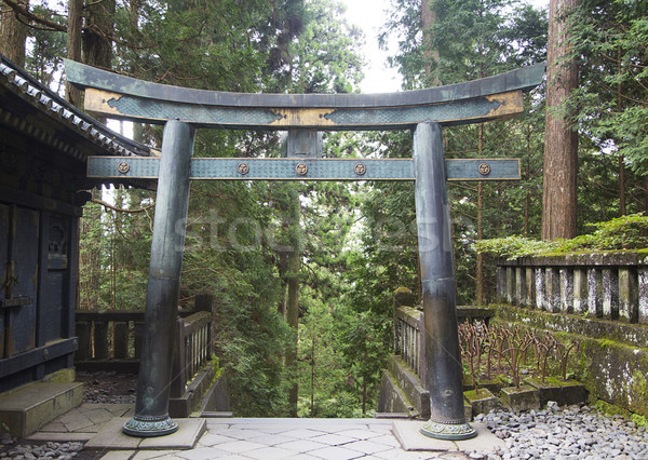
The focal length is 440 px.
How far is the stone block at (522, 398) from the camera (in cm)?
455.1
